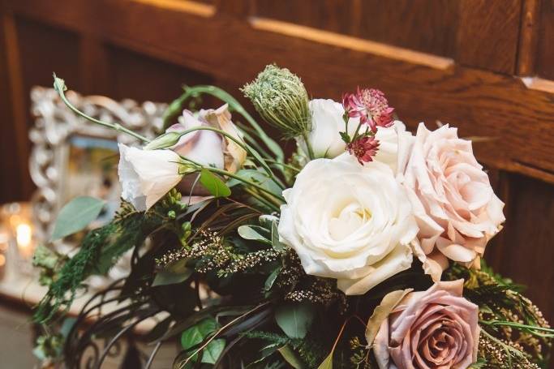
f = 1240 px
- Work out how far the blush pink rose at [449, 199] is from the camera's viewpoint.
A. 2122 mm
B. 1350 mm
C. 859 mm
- C
